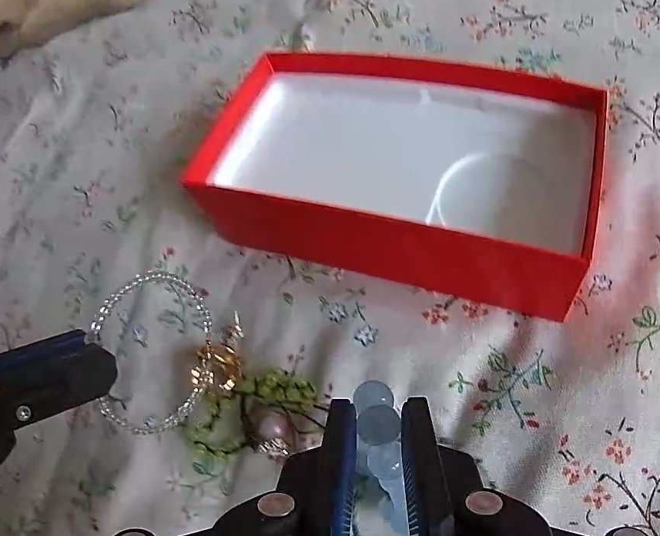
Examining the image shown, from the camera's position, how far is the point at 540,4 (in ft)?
0.909

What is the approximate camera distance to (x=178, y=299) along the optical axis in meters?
0.249

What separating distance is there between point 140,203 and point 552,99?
0.243 metres

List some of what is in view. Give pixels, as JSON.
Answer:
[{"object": "clear bead bracelet", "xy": [152, 360]}]

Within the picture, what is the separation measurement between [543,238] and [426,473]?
118mm

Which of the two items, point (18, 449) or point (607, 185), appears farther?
point (18, 449)

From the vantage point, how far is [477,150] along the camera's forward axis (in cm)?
20.0

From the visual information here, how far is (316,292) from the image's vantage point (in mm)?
226

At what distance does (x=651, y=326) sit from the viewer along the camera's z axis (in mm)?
170

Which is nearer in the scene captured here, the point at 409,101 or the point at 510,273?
the point at 510,273

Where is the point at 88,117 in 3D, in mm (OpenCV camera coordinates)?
(-222, -137, 377)

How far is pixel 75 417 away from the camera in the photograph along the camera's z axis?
0.759 ft

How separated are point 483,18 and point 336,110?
0.148m

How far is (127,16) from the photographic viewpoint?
41.2 cm

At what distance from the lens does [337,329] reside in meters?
0.214

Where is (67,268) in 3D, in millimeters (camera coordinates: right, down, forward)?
(-178, -2, 286)

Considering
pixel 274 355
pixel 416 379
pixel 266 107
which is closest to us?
pixel 416 379

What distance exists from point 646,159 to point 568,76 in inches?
2.83
